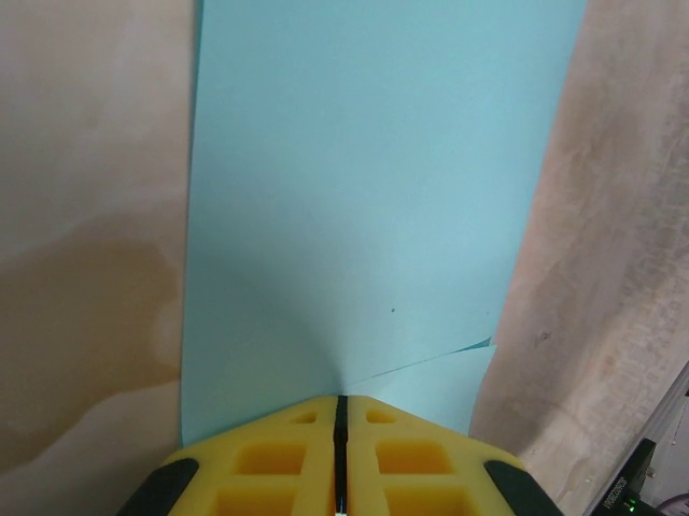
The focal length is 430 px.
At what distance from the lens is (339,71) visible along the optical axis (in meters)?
0.07

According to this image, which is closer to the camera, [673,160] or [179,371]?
[179,371]

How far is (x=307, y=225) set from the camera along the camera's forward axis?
75mm

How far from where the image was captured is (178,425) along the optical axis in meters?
0.07

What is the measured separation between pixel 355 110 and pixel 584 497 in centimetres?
35.5

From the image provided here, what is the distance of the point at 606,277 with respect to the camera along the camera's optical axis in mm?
198

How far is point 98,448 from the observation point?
0.202 feet

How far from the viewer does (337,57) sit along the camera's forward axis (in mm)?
70

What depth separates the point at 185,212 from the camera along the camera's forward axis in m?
0.06

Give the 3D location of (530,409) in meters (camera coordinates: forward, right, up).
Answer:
(0.179, 0.082, -0.063)

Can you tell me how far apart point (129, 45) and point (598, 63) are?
0.14 meters

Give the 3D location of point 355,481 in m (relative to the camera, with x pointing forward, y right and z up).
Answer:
(0.059, 0.003, -0.031)

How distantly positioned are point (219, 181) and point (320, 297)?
0.101 ft

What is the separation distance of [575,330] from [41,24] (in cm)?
20.8

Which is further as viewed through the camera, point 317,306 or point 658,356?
point 658,356

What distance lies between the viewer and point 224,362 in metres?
0.07

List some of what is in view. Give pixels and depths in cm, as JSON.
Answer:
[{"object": "turquoise paper sheet", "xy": [366, 215], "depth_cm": 8.4}]

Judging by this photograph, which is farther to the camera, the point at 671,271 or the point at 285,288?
the point at 671,271
